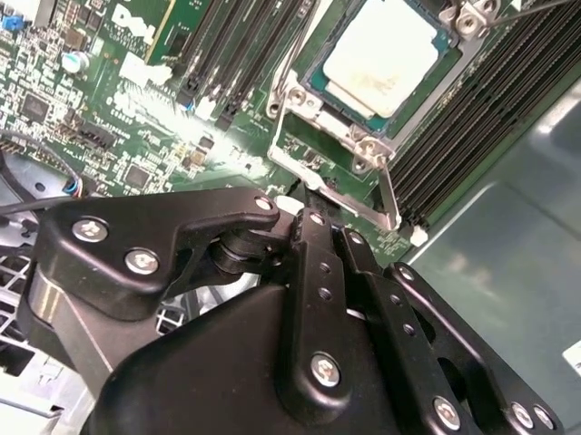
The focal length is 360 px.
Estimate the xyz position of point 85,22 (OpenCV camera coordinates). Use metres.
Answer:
(-0.092, -0.088, 0.162)

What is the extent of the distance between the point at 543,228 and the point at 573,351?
2.16 inches

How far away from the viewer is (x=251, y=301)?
0.256ft

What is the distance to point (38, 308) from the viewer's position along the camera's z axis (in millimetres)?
70

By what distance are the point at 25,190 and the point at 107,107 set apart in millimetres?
70

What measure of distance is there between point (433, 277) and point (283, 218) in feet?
0.386

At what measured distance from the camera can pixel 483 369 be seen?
92 millimetres

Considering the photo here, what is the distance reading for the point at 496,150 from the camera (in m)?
0.196

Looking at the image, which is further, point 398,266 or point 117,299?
point 398,266

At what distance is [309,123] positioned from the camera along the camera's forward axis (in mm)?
188

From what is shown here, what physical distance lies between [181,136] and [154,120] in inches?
0.60

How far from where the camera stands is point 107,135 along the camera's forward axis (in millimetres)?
188

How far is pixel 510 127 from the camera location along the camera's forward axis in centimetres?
18.9

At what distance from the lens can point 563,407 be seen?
4.75 inches

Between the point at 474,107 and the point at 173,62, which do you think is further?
the point at 474,107

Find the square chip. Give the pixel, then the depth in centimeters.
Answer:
(380, 54), 16.5 centimeters

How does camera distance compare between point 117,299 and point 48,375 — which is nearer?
point 117,299

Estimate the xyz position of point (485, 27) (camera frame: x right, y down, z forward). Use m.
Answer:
(0.090, -0.087, 0.164)
